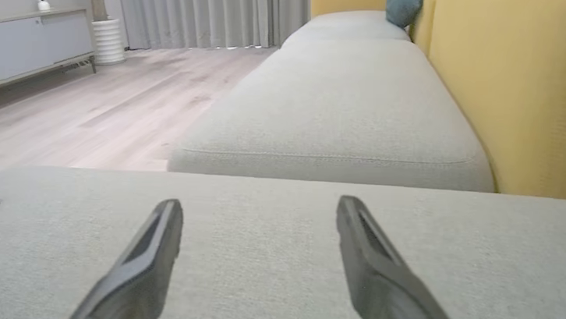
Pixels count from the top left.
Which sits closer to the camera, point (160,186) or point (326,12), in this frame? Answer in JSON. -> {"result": "point (160,186)"}
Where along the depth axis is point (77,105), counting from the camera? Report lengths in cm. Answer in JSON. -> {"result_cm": 221.9}
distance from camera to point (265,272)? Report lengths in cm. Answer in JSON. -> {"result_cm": 30.9}
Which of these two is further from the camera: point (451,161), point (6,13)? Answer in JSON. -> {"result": "point (6,13)"}
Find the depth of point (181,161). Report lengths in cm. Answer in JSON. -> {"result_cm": 69.3}
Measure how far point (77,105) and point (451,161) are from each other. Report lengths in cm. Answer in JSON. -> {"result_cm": 220.8}
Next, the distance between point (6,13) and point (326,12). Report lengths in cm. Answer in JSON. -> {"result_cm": 229.5}
